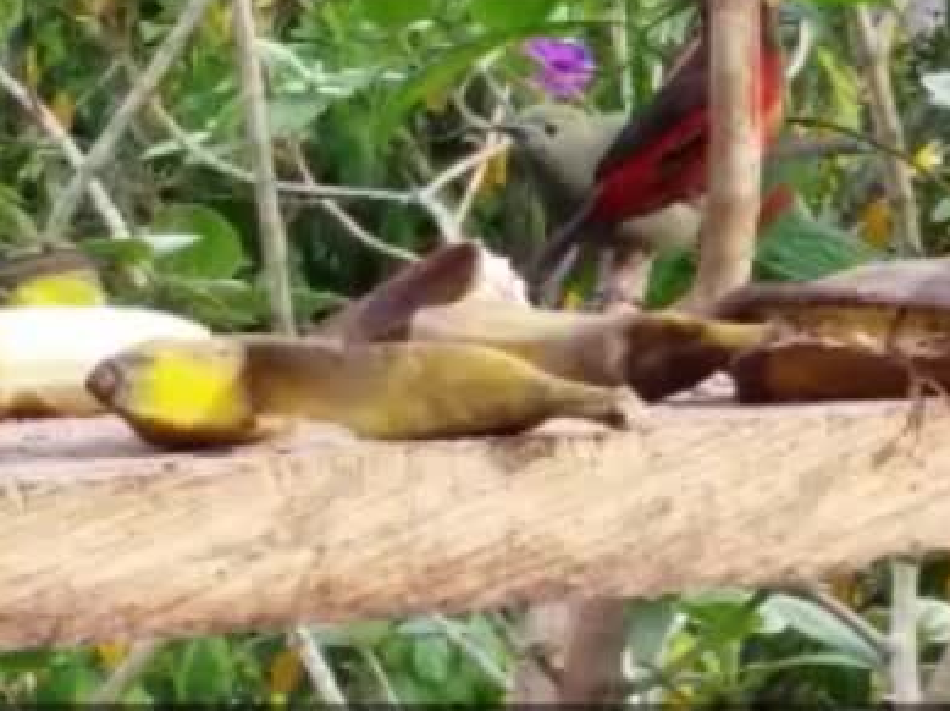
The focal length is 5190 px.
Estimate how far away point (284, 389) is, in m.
1.251
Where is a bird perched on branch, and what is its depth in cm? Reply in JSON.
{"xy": [665, 147], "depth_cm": 205.0}
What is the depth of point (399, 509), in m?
1.225
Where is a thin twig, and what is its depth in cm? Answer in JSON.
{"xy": [885, 120], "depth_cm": 200.0}
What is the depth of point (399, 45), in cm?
208.7
